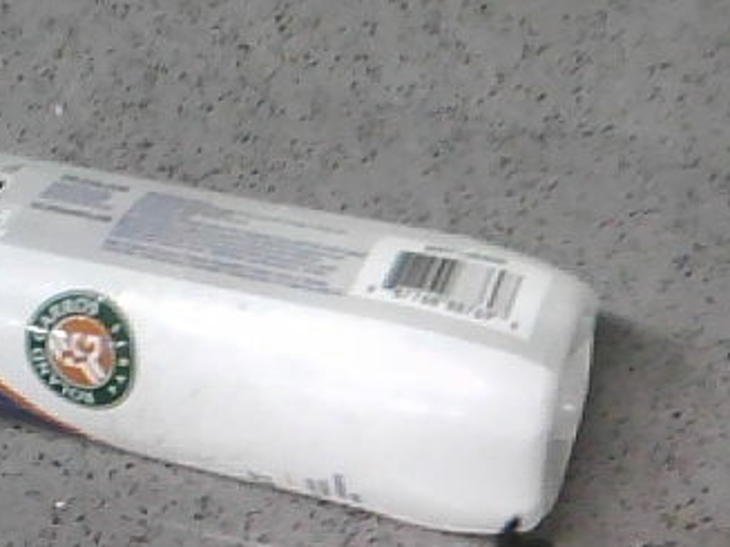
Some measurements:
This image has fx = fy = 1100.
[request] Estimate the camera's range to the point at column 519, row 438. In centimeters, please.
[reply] 23.6 cm
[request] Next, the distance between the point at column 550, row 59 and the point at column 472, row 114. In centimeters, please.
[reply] 3.5 cm
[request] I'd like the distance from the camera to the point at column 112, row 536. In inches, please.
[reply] 12.5 in
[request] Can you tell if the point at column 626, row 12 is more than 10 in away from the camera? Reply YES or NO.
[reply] YES
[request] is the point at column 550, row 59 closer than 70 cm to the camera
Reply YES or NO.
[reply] YES
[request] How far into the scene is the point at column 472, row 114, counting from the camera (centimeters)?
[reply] 37.1 cm
